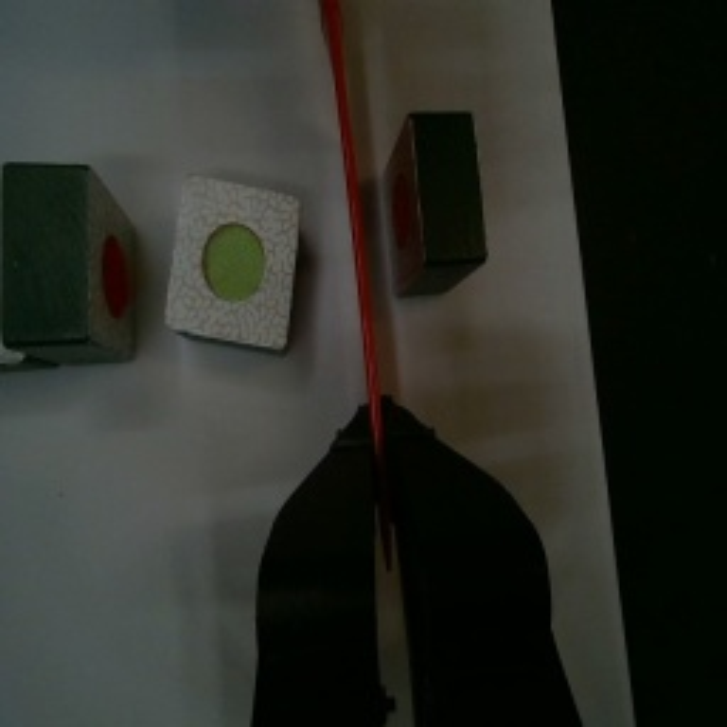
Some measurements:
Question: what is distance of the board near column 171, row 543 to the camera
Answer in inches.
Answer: 5.3

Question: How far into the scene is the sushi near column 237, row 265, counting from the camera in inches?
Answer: 4.6

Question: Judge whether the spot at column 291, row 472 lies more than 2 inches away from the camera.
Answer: Yes

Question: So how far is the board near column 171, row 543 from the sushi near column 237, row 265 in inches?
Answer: 2.7

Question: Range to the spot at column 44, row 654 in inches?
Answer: 5.1

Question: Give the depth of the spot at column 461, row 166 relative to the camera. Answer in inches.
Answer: 4.6

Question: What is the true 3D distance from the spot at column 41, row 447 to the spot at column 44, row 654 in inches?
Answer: 1.8

